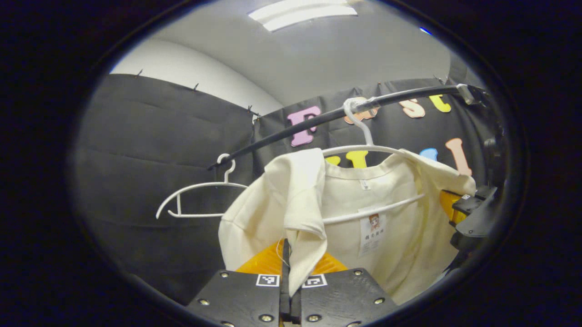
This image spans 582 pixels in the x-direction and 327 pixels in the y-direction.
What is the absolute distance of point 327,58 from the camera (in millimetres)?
1677

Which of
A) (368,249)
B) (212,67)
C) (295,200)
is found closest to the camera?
(295,200)

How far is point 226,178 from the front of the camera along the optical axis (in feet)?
1.31

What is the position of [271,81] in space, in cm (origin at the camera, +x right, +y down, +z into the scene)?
(-37.2, -190.2, 240.4)

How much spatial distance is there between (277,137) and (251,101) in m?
2.24

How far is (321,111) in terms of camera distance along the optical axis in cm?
103.3

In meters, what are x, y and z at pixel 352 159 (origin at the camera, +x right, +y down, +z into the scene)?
(0.352, -0.039, 0.770)

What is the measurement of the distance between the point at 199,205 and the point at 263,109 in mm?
2122

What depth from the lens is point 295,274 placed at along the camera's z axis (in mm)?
74

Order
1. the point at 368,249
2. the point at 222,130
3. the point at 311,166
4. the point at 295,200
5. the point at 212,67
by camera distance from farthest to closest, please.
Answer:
1. the point at 212,67
2. the point at 222,130
3. the point at 368,249
4. the point at 311,166
5. the point at 295,200

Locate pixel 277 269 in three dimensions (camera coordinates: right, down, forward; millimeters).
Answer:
(-9, 86, 80)

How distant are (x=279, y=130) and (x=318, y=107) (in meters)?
0.38

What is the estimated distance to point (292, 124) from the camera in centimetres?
113.0

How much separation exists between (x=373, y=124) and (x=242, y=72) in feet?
8.71

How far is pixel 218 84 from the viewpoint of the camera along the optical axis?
1630mm

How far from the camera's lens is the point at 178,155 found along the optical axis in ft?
2.25

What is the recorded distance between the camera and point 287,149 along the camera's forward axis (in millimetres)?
1069

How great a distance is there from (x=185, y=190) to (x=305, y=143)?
0.85 metres

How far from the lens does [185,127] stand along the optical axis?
2.555ft

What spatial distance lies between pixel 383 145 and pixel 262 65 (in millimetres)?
2533

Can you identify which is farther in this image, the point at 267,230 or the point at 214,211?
the point at 214,211

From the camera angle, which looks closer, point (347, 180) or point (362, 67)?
point (347, 180)

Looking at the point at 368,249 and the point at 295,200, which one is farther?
the point at 368,249
